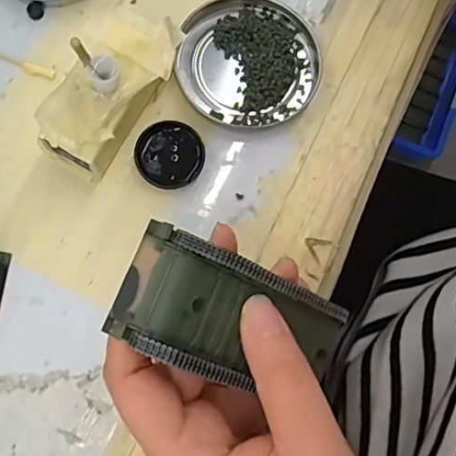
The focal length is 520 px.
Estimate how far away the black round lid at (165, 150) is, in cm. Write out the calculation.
Endpoints: (133, 154), (205, 154)
True size: about 3.7 cm
Apparent size = 205 - 133 = 72 px
Depth = focal length * true size / apparent size = 520 * 3.7 / 72 = 26.7 cm
